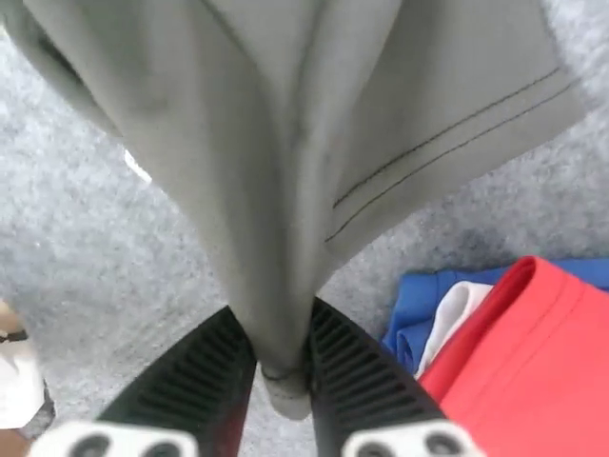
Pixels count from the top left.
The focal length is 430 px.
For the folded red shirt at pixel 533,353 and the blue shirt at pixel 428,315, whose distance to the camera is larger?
The blue shirt.
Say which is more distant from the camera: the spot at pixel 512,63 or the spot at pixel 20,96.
The spot at pixel 20,96.
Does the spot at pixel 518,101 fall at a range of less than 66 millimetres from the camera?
Nope.
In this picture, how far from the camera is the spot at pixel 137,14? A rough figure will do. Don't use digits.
One hundred thirty-six millimetres.
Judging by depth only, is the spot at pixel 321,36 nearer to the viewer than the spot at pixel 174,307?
Yep.
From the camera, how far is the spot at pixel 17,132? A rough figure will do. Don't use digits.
One hundred eighty-two millimetres.
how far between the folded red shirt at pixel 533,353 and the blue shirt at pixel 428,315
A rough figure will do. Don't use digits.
Forty-five millimetres.
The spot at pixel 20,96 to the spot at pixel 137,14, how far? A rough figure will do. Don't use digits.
Seventy-seven millimetres.
